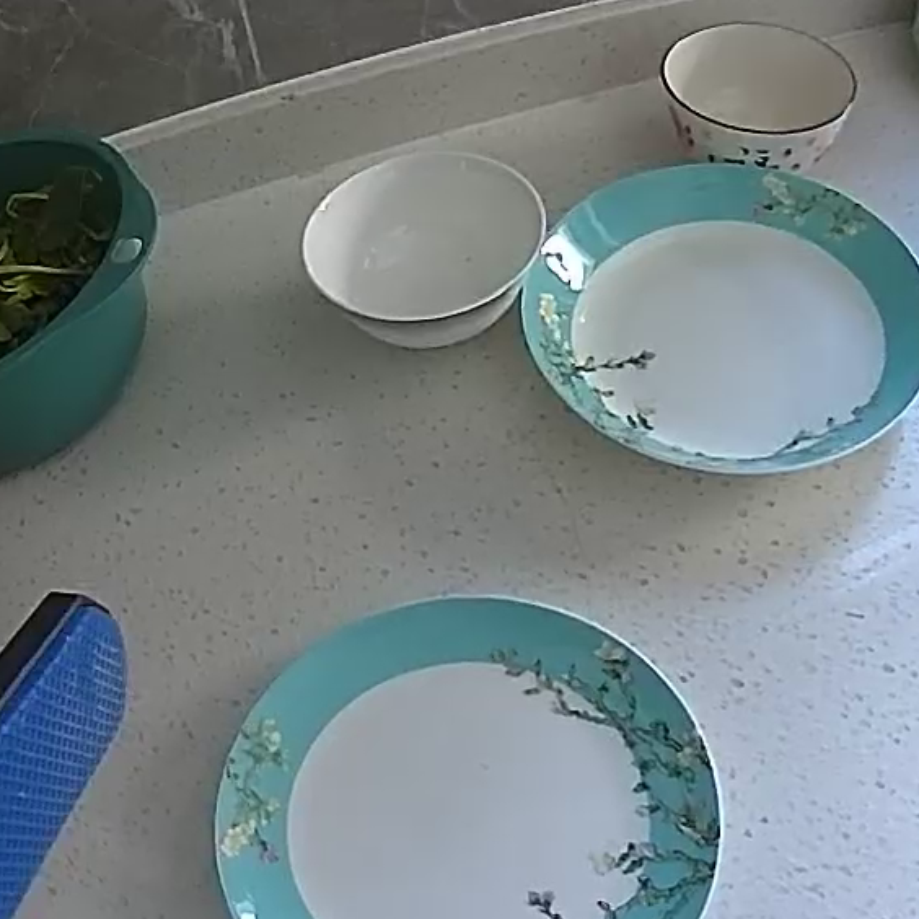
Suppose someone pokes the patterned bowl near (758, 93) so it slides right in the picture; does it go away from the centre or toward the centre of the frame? away from the centre
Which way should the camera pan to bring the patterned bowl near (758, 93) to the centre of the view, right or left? right
